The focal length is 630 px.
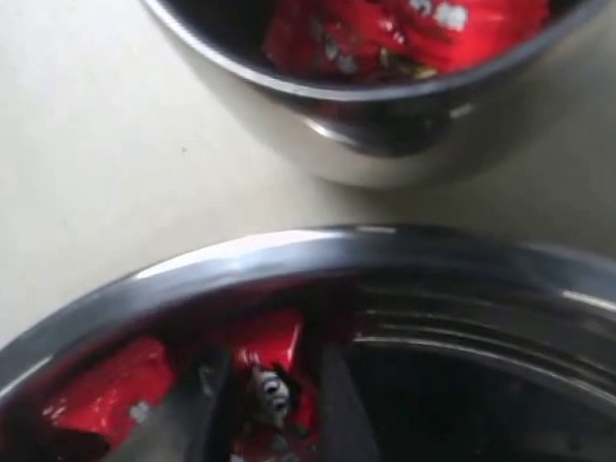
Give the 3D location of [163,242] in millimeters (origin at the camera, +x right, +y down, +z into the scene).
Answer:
(-34, 3, 150)

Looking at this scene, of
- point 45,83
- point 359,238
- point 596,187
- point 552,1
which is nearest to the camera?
point 552,1

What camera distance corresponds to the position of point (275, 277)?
10.8 centimetres

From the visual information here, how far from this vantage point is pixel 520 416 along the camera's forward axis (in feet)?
0.427

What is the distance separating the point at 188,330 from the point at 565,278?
6.5 centimetres

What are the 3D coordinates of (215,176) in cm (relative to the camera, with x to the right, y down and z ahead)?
(-2.2, -1.3, 14.8)

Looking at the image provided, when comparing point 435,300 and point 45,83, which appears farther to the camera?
point 45,83

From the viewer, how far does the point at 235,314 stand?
0.385 ft

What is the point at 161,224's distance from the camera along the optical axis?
0.150 m

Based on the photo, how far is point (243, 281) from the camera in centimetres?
10.9

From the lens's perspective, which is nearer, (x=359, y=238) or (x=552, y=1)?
(x=552, y=1)

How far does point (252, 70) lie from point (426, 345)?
0.252 ft

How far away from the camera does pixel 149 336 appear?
11.7 centimetres

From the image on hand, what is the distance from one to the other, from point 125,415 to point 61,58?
0.294 ft

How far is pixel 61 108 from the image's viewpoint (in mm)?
155

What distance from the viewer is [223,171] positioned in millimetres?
147

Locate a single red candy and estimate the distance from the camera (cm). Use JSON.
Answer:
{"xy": [274, 404], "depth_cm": 11.2}

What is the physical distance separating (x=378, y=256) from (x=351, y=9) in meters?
0.041
